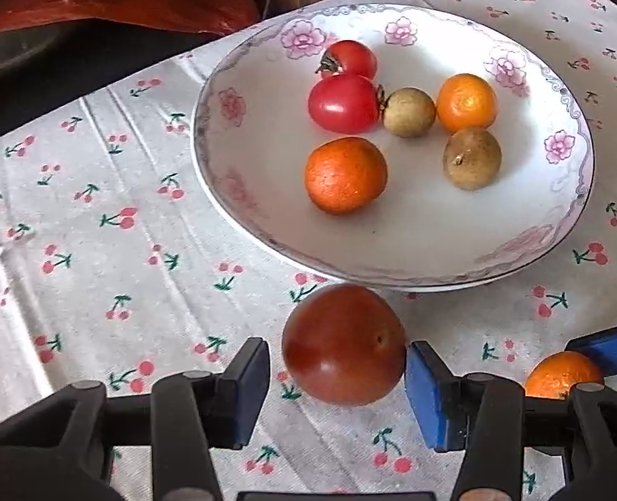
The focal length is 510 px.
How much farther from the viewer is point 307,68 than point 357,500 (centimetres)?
20.2
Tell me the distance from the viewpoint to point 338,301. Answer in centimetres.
14.7
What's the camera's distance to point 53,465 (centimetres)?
6.4
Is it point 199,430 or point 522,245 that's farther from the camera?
point 522,245
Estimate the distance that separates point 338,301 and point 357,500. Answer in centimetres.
8.8
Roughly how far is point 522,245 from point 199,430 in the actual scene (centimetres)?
14.6
